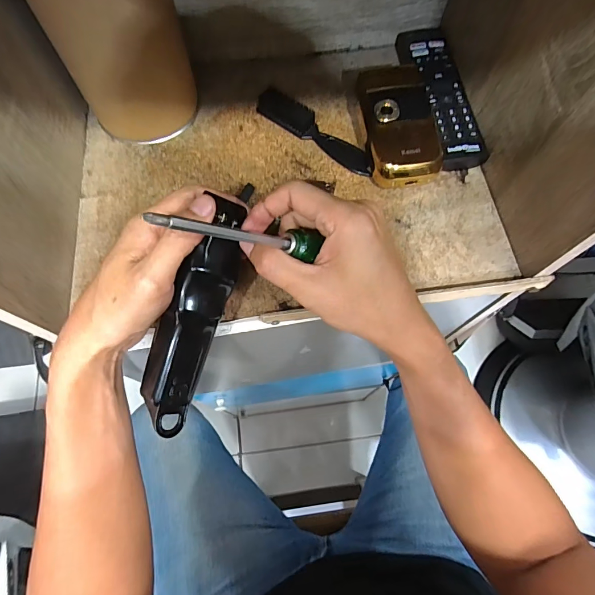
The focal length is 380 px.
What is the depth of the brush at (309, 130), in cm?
37.5
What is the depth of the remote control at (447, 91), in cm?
38.4
